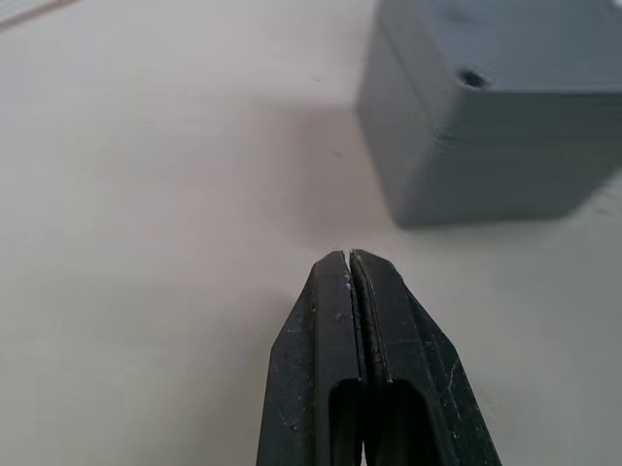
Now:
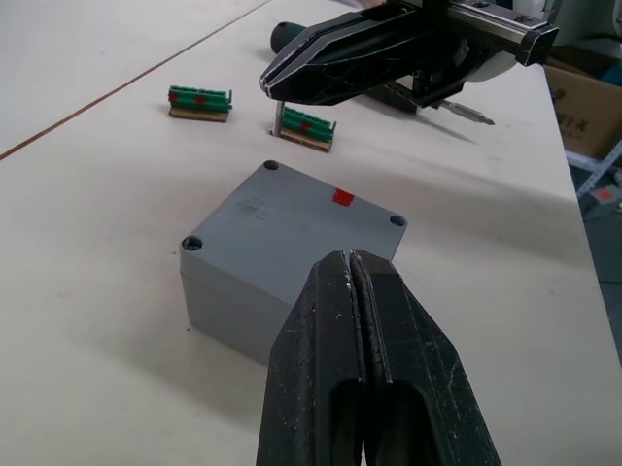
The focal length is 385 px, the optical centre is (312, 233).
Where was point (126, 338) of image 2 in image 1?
[289, 147]
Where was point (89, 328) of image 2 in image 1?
[250, 133]
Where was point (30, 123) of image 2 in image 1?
out of view
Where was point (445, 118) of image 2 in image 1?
out of view
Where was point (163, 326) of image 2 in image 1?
[327, 143]
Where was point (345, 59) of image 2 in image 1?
out of view
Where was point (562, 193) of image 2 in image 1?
out of view
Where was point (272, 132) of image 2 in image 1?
out of view
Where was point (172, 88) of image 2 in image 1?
out of view
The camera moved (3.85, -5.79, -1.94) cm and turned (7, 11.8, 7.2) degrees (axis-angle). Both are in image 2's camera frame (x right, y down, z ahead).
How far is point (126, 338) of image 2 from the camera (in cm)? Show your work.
In image 1: (289, 147)
Lens distortion: small
Corrected for the turn = (289, 147) rotated by (-7, -11.8, -7.2) degrees = (201, 202)
Shift in y = 202 - 338 = -136 px
Pixels from centre = 202 - 233 = -31 px
Depth = (focal length * move down - pixels from centre * move ahead) / shift = (385 * (-5.79) - (-31) * (-1.94)) / (-136) = (-2229.15 - 60.14) / (-136) = -2289.29 / (-136) = 16.8 cm
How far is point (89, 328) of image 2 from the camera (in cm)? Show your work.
In image 1: (250, 133)
Lens distortion: small
Corrected for the turn = (250, 133) rotated by (-7, -11.8, -7.2) degrees = (157, 191)
Shift in y = 191 - 328 = -137 px
Pixels from centre = 191 - 233 = -42 px
Depth = (focal length * move down - pixels from centre * move ahead) / shift = (385 * (-5.79) - (-42) * (-1.94)) / (-137) = (-2229.15 - 81.48) / (-137) = -2310.63 / (-137) = 16.9 cm
